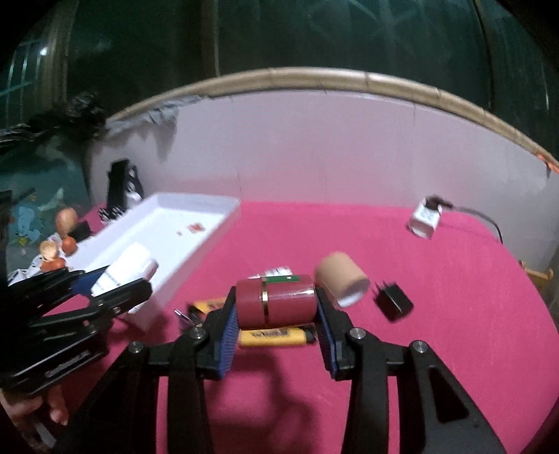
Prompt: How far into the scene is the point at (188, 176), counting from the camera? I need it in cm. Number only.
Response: 49.2

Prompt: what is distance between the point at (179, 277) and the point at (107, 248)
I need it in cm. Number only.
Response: 25.0

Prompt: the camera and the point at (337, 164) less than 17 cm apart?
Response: no

